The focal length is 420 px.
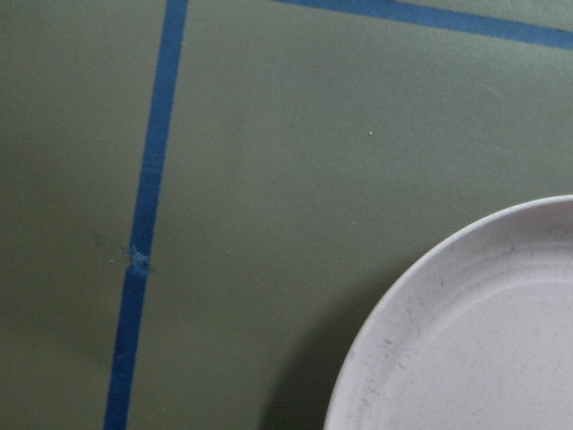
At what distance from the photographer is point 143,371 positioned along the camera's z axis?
18.7 centimetres

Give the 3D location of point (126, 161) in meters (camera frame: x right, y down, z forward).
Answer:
(-0.073, -0.026, 0.191)

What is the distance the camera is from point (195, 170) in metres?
0.19

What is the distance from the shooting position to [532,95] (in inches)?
8.08

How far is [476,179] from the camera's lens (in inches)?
7.93

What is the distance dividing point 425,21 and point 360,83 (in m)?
0.04

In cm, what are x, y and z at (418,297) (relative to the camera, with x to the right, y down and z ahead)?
(5.6, 3.4, 17.7)

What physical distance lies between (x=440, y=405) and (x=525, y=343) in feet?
0.16

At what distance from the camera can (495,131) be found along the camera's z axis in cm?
20.3

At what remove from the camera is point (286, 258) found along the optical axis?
19.4cm

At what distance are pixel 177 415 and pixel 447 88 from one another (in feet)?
0.65

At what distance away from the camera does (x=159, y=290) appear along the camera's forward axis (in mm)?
189

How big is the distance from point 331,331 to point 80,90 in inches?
6.33

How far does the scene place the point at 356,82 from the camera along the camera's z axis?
0.655 feet

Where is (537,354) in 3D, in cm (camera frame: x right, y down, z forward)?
(11.5, 6.3, 19.0)

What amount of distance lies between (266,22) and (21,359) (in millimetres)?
190

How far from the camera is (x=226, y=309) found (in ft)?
0.63

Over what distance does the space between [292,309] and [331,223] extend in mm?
44
